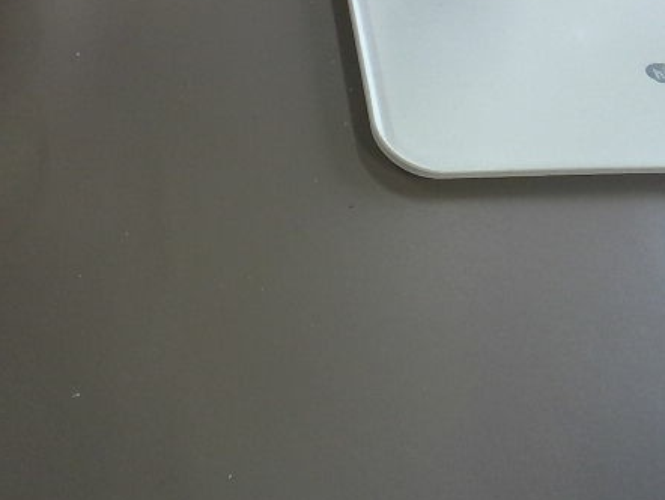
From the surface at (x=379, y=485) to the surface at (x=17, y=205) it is 0.214 m.
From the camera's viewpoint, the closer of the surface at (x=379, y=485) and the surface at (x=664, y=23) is the surface at (x=379, y=485).
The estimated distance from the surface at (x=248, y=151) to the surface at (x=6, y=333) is 0.147 m.
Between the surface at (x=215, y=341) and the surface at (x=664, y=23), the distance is 0.364 m.
